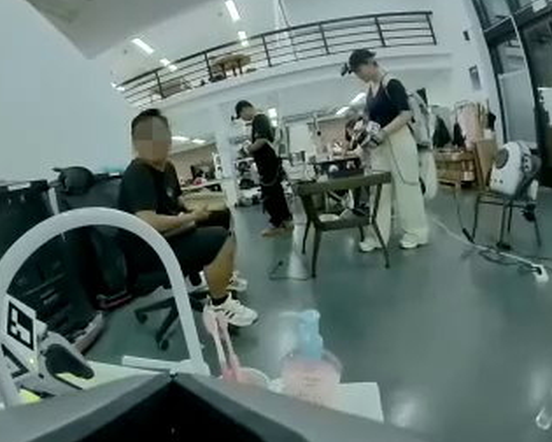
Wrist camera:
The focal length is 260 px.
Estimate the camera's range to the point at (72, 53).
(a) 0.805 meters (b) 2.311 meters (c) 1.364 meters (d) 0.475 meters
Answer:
b
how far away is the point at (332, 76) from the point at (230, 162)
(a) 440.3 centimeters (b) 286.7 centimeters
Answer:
b
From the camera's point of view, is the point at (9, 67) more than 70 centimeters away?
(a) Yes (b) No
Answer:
a
